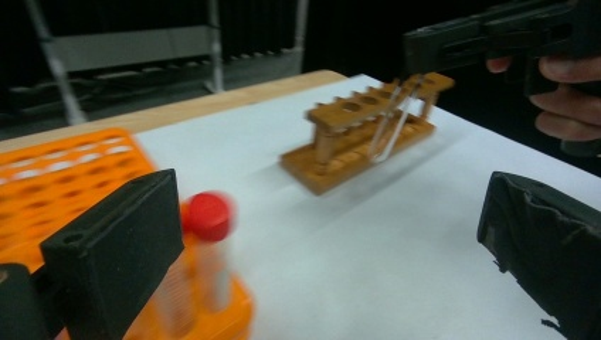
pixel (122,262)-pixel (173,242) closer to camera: pixel (122,262)
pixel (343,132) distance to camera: 16.0 inches
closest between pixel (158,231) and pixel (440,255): pixel (158,231)
